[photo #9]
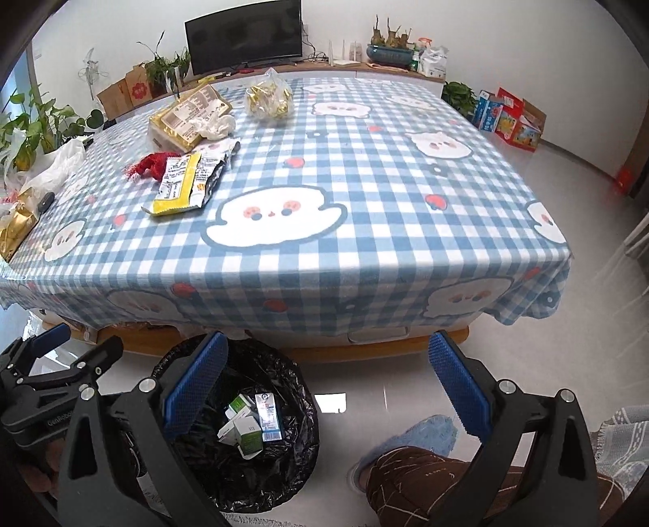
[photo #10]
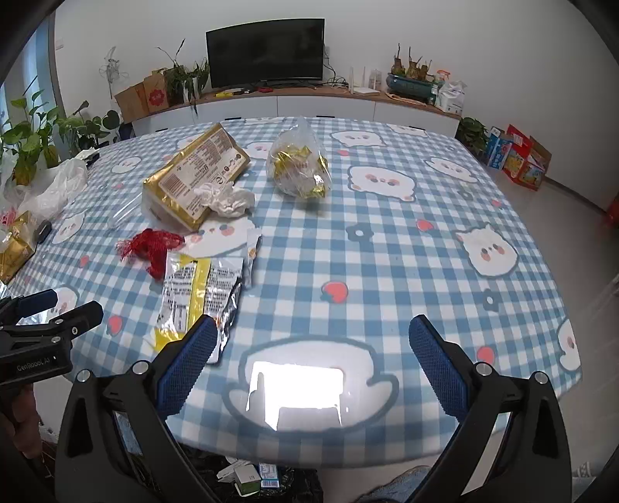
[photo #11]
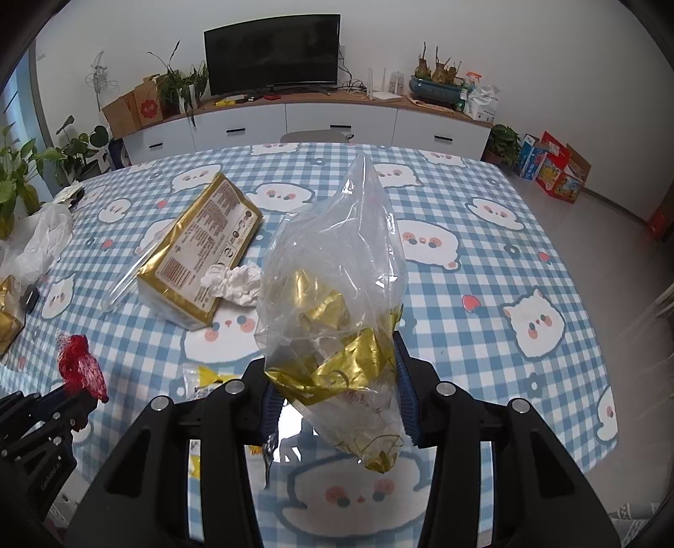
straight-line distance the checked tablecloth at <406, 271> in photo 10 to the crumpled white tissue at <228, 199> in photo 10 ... 8.0 inches
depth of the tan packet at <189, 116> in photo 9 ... 11.2 inches
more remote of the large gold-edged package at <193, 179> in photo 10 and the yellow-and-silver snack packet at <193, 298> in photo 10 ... the large gold-edged package
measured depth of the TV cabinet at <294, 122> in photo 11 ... 46.1 inches
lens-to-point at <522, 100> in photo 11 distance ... 45.2 inches
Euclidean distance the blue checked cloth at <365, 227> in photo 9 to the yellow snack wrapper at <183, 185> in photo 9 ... 7.6 inches
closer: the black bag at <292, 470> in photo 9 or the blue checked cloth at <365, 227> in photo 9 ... the blue checked cloth
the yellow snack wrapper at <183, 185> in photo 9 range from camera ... 8.7 inches
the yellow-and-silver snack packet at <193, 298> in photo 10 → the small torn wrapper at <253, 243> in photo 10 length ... 3.1 inches
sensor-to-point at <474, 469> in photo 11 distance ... 1.7 inches
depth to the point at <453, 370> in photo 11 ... 8.3 inches
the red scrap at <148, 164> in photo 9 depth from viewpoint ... 9.8 inches
